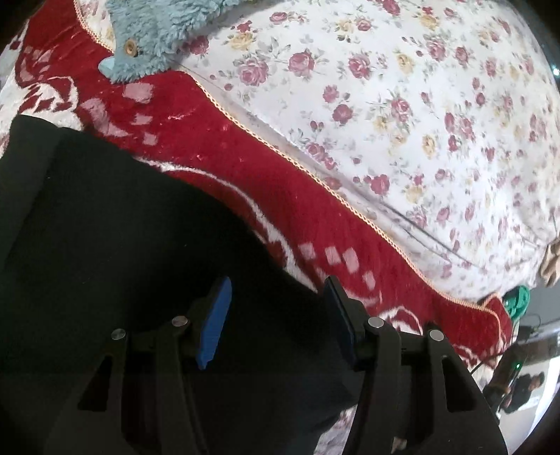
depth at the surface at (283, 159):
22.5cm
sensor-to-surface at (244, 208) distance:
16.6cm
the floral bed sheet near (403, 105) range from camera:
18.3cm
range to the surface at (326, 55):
16.4cm
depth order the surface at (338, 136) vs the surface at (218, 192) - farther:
The surface at (338, 136)
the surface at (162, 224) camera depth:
11.7cm
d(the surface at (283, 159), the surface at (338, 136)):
6.5cm
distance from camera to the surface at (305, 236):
19.0cm
